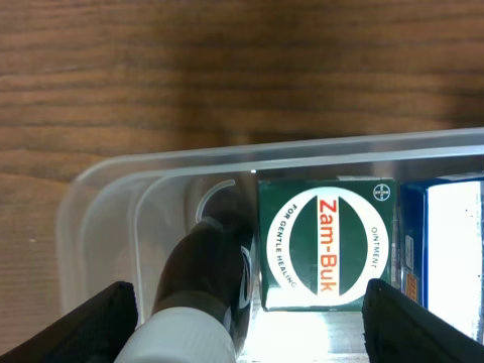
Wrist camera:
the green box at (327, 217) horizontal side vs hand = right
the green box z distance from camera (inches) = 5.9
